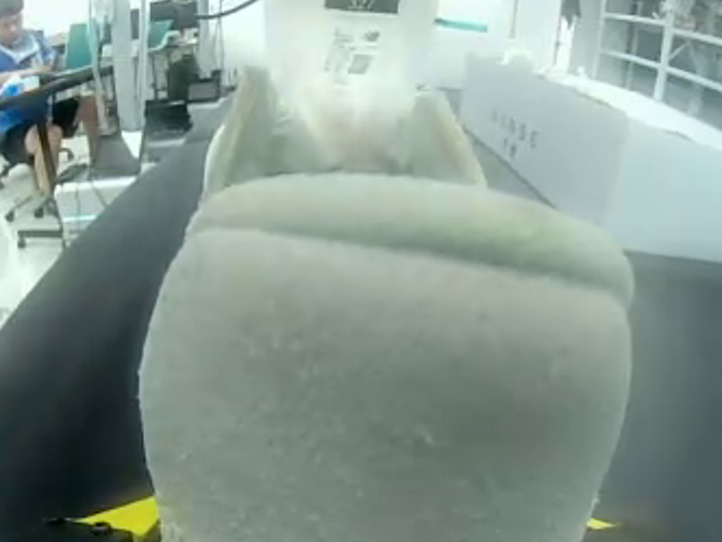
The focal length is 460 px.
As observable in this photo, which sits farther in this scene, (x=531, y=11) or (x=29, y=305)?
(x=531, y=11)

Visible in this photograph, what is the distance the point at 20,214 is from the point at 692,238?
2940 mm

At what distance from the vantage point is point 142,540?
68 millimetres

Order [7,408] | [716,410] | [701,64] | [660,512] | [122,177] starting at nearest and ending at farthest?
1. [660,512]
2. [7,408]
3. [716,410]
4. [122,177]
5. [701,64]

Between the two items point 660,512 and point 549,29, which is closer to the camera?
point 660,512

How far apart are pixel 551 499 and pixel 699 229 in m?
0.36

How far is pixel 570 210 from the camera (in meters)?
0.34

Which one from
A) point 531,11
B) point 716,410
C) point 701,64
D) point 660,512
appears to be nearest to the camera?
point 660,512

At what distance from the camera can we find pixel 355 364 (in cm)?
4.9

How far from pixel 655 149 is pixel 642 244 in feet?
0.26

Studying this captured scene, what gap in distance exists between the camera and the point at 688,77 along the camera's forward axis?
2.79 m

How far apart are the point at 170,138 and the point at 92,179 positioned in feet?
1.83

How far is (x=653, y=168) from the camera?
27.3cm

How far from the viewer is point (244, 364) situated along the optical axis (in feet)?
0.17

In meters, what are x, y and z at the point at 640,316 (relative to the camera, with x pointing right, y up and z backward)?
(0.165, -0.022, -0.234)

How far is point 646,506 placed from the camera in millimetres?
128

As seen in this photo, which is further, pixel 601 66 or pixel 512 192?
pixel 601 66

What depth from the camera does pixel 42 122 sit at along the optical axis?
174.3 centimetres

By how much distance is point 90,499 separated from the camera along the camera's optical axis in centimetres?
12.0

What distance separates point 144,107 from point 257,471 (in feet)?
7.54

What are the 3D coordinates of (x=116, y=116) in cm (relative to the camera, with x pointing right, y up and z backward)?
(-115.2, 77.3, -189.4)

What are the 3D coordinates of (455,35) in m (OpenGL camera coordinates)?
(0.205, 0.519, -0.899)
